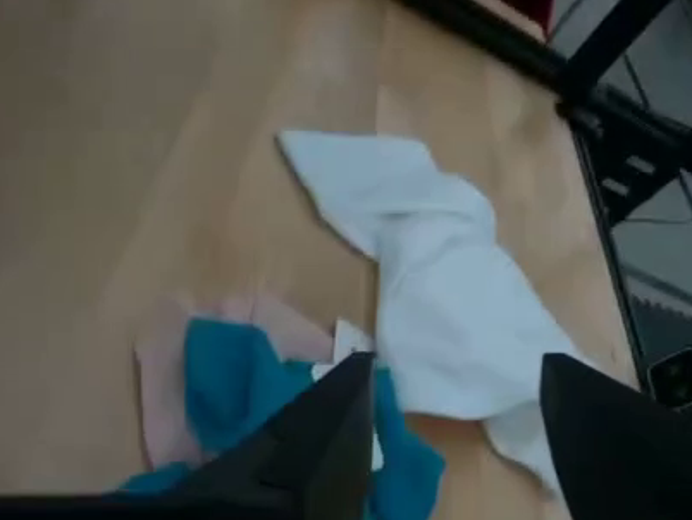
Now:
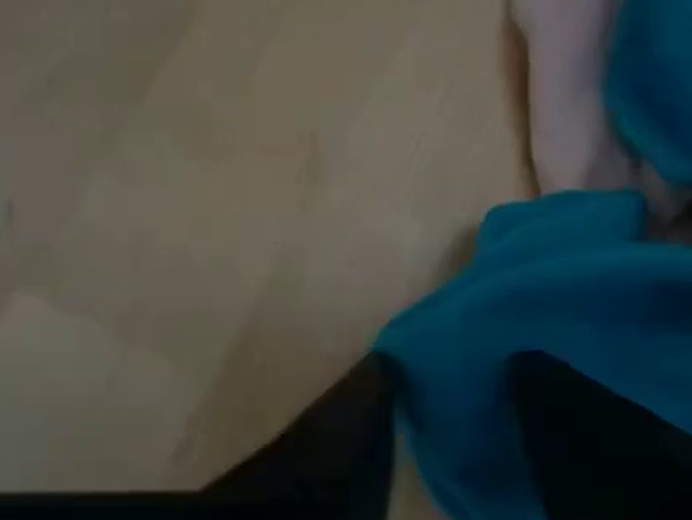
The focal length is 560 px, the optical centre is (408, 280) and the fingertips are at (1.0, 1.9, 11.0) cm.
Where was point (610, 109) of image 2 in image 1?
[186, 409]
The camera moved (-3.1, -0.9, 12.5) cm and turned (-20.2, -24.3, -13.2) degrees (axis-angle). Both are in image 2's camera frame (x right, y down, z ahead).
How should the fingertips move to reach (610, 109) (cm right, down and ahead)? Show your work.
In image 1: (186, 409)
Lens distortion: small
Corrected for the turn = (186, 409) rotated by (20.2, 24.3, 13.2) degrees = (436, 182)
Shift in x = 436 - 610 = -174 px
Pixels from centre = 436 - 408 = 28 px
Depth = (focal length * move right - pixels from centre * move ahead) / shift = (560 * (-3.1) - 28 * 12.5) / (-174) = (-1736 - 350) / (-174) = -2086 / (-174) = 12.0 cm
Right of the camera = (x - centre x) * depth / focal length = (610 - 408) * 12.0 / 560 = 4.3 cm
Down from the camera = (y - centre y) * depth / focal length = (109 - 280) * 12.0 / 560 = -3.7 cm
Offset = (right, down, depth) - fingertips = (4.3, -3.7, 12.0) - (1.0, 1.9, 11.0) = (3.3, -5.6, 1.0) cm
Between the fingers? no
